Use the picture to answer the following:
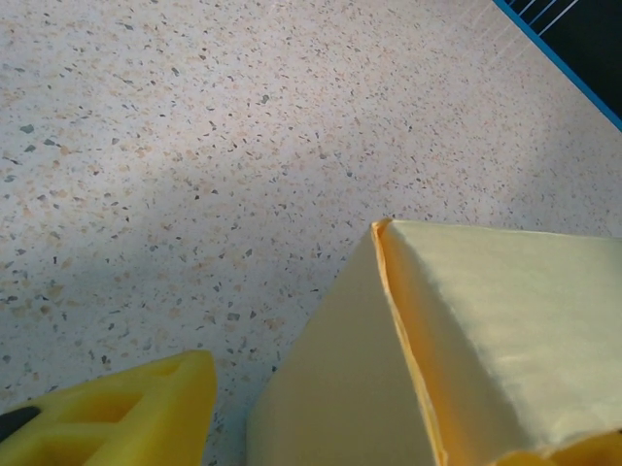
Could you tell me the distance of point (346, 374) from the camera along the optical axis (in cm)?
6.7

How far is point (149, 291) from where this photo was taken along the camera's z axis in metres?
0.136

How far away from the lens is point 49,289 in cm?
12.3

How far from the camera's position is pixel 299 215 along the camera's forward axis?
0.181 m

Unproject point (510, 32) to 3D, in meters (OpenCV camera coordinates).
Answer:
(0.226, -0.226, 0.423)

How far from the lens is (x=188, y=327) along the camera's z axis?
0.447ft

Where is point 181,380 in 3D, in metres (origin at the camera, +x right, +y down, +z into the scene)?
(-0.025, 0.029, 0.074)

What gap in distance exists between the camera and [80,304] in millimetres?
125

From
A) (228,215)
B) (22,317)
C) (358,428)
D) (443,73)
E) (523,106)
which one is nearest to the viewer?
(358,428)

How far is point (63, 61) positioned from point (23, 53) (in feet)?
0.045

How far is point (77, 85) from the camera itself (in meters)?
0.160

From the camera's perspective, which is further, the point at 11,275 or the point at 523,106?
the point at 523,106

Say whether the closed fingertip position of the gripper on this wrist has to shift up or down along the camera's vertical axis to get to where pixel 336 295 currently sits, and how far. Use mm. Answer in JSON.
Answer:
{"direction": "up", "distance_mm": 22}

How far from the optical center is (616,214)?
0.333 meters

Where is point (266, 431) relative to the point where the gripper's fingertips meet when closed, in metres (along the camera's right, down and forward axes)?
(-0.014, 0.023, 0.014)

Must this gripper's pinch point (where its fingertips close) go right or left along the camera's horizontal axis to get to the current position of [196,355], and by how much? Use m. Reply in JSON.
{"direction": "left", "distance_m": 0.027}

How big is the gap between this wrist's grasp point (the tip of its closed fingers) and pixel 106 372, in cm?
7.2

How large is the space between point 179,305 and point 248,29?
0.565 ft

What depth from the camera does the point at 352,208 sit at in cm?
19.7

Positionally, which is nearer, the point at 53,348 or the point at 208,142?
the point at 53,348

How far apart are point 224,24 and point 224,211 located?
0.124m

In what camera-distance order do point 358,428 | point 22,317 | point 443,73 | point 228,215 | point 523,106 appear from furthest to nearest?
point 523,106 > point 443,73 > point 228,215 > point 22,317 > point 358,428

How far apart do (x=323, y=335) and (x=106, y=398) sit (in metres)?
0.043

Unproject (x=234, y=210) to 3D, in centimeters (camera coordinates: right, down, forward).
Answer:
(-3.3, -1.0, 16.6)

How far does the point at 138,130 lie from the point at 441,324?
0.512 feet

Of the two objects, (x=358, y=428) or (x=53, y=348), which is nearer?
(x=358, y=428)

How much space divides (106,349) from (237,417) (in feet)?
0.162
